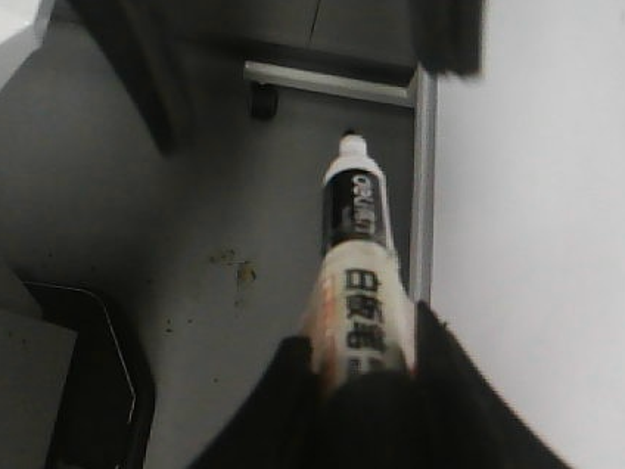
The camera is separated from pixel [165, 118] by 5 inches.
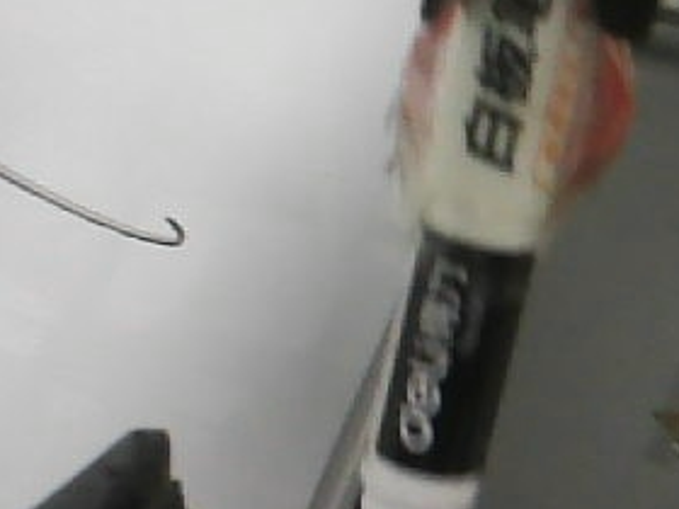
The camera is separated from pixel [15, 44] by 14 inches.
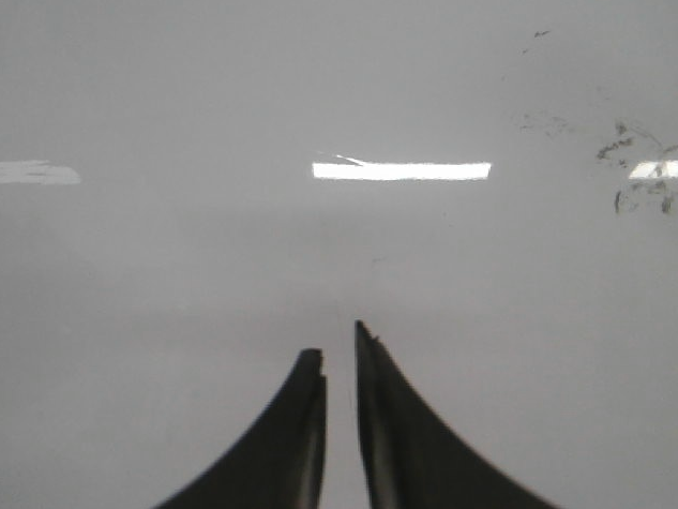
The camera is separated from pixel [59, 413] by 15 inches.
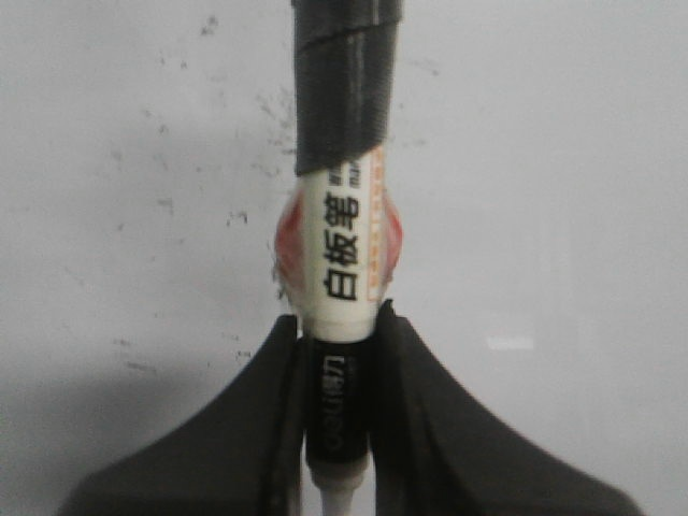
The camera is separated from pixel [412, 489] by 3 inches.
